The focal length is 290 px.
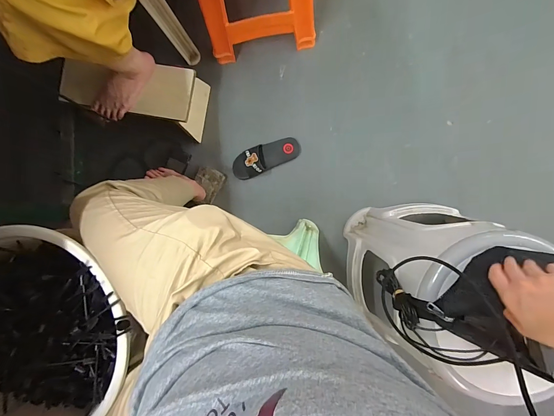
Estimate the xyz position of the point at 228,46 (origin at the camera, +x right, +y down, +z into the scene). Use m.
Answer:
(-0.154, -0.509, 0.912)

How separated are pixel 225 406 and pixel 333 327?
0.118 metres

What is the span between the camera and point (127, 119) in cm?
104.9

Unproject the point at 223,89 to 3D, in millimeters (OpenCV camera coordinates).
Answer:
(-185, -413, 1006)

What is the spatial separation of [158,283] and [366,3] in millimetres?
1111

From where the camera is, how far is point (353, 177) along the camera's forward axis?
3.218ft

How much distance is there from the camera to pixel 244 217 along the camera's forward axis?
0.971 metres

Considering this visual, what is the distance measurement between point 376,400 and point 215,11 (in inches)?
35.39

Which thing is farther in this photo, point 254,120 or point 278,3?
point 278,3

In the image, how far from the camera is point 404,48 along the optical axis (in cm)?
96.8

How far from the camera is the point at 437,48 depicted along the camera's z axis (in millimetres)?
943

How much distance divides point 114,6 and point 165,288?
19.72 inches

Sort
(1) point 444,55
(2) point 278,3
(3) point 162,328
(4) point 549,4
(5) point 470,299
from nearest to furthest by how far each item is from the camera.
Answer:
(3) point 162,328, (5) point 470,299, (1) point 444,55, (2) point 278,3, (4) point 549,4

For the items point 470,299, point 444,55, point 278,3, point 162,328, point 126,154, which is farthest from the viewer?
point 278,3

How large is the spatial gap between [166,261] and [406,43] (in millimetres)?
1035

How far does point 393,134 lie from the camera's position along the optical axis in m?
0.975

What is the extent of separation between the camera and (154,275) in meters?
0.377

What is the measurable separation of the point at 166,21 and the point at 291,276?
2.820ft

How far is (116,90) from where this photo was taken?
2.564 feet

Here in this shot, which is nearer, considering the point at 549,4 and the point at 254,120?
the point at 254,120

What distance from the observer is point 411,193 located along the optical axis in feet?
3.170

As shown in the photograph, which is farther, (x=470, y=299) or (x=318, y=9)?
(x=318, y=9)

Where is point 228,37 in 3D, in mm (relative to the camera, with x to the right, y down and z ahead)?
(-146, -513, 870)
